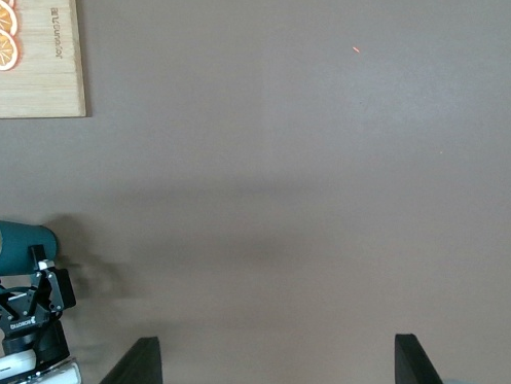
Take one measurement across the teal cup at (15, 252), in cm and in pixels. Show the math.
True span: about 7.4 cm
Edge pixels: (15, 222), (15, 274)
Span in the image = 274 - 222 = 52 px
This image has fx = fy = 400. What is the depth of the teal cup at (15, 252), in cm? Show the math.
Depth = focal length * true span / span in the image = 400 * 7.4 / 52 = 56.9 cm
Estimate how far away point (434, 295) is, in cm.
62.7
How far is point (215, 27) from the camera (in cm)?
58.1
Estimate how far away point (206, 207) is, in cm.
62.4
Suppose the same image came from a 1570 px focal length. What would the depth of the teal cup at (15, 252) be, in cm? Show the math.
Depth = focal length * true span / span in the image = 1570 * 7.4 / 52 = 223.4 cm
